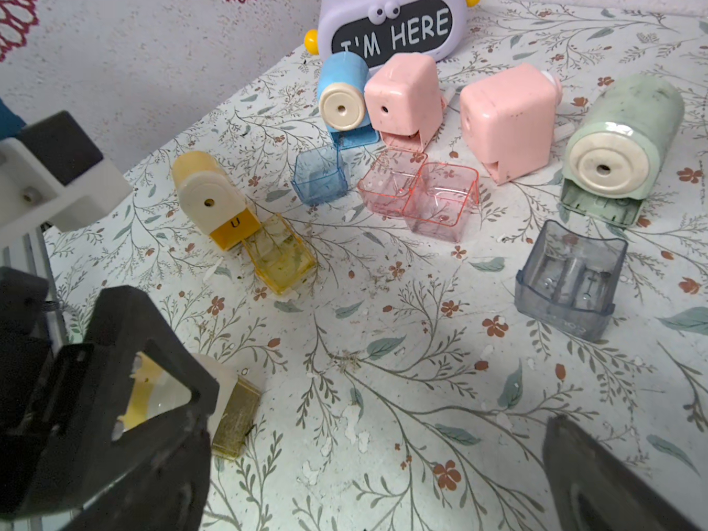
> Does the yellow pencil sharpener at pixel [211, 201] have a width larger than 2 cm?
Yes.
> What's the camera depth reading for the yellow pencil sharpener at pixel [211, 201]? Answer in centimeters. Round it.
33
